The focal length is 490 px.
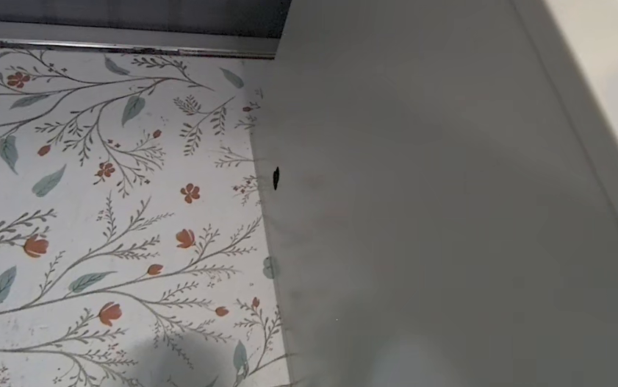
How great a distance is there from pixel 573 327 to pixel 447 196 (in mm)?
63

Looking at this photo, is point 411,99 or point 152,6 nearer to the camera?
point 411,99

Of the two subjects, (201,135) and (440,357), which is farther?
(201,135)

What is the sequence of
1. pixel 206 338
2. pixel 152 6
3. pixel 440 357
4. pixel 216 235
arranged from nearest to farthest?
pixel 440 357 → pixel 206 338 → pixel 216 235 → pixel 152 6

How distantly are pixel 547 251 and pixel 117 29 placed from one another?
51.5 centimetres

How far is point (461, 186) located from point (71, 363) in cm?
32.6

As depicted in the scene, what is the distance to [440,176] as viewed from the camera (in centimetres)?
18.0

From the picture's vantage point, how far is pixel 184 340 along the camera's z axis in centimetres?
40.8

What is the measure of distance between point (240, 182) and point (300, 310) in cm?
14.4

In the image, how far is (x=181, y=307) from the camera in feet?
1.368

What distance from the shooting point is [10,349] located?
1.249ft

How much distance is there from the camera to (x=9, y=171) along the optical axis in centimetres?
42.8

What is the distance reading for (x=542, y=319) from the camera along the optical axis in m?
0.137

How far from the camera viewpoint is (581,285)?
0.399 ft

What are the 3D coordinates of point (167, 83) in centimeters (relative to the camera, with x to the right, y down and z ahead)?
(-13.4, -10.2, 49.6)

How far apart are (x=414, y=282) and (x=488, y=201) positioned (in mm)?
63

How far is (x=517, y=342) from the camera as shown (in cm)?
14.8

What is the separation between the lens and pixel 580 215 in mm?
120

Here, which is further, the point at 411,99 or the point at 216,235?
the point at 216,235

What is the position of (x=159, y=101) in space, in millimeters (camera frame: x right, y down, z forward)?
(-138, -84, 487)

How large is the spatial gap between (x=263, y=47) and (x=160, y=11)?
0.110m

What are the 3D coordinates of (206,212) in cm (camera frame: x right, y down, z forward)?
(-8.6, 1.3, 45.3)

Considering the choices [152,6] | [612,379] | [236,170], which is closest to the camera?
[612,379]
